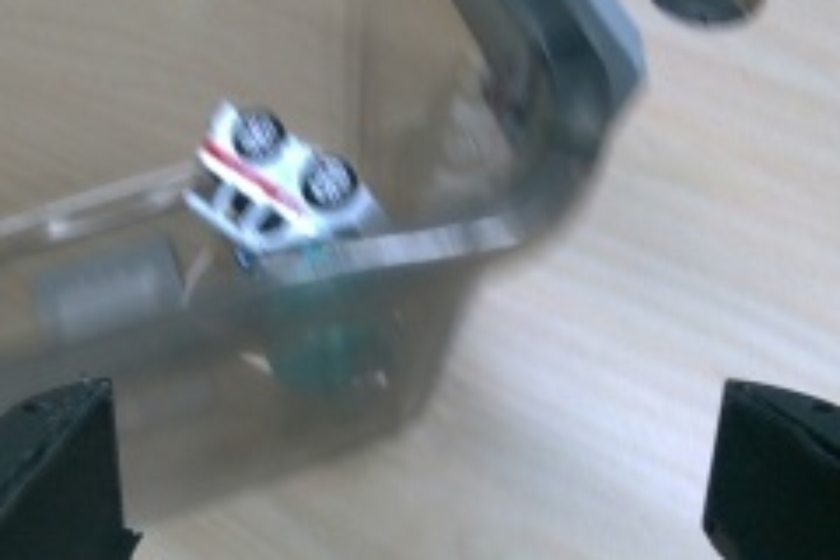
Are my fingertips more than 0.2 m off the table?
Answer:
no
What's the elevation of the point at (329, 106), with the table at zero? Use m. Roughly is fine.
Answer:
0.00
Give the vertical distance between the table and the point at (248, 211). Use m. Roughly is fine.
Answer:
0.03
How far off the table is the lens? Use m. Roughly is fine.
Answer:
0.23
